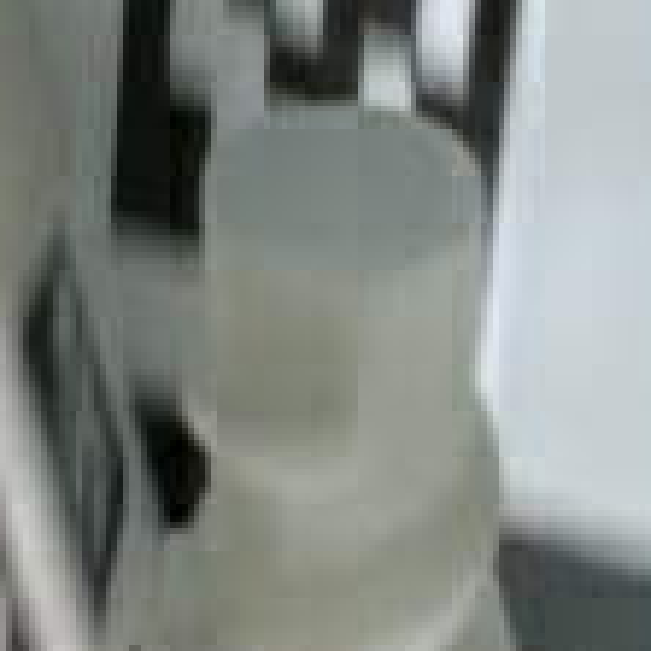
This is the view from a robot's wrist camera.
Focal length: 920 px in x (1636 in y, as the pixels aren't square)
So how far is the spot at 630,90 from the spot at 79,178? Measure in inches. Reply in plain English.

Roughly 2.8 in.

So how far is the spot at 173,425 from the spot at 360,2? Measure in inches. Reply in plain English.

Roughly 1.6 in.

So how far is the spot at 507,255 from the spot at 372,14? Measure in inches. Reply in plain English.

Roughly 1.0 in.

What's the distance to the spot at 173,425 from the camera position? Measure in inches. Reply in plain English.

About 4.9 in from the camera.

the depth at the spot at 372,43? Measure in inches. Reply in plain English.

The camera is 4.6 in from the spot at 372,43.

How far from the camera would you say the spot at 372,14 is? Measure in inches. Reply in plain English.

4.5 in or so.

